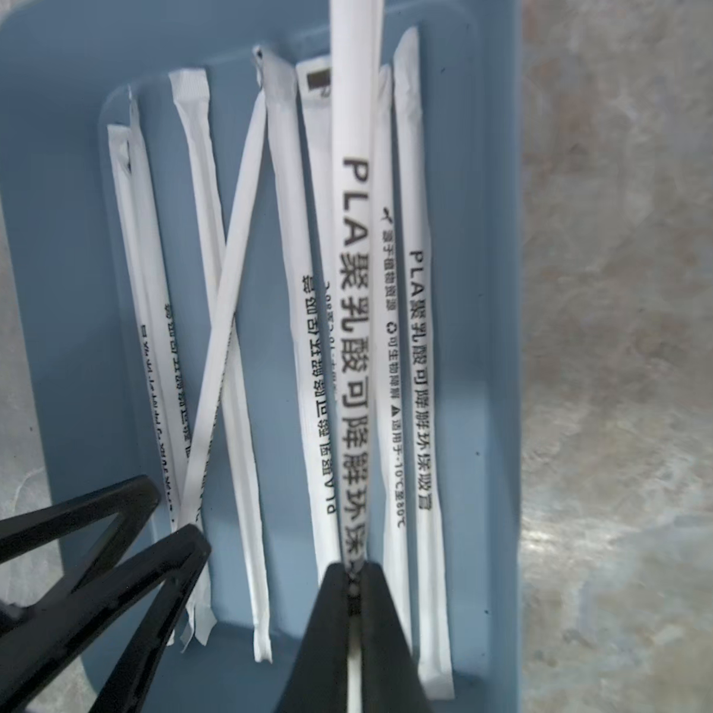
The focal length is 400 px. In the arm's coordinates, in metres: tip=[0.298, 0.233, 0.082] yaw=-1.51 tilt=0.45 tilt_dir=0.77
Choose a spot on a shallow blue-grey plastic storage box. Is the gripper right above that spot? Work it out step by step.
Shallow blue-grey plastic storage box: pixel (69, 50)
Spot straight below the gripper: (424, 473)
Offset right in the image: about -0.133 m
Offset up in the image: about 0.150 m
Image right, in the arm's axes = (cos(yaw), sin(yaw)) = (cos(-1.51), sin(-1.51)) = (0.061, -0.998)
Image up, in the arm's axes = (-sin(yaw), cos(yaw)) = (0.998, 0.061)
Move = offset right * image right + offset up * image up = -0.133 * (0.061, -0.998) + 0.150 * (0.998, 0.061) = (0.142, 0.142) m
Goal = tip + move = (0.298, 0.233) + (0.142, 0.142) = (0.440, 0.375) m
Length of the move = sqrt(0.142^2 + 0.142^2) = 0.201 m
Lined up (within 0.02 m)? 0.201 >= 0.02, so no
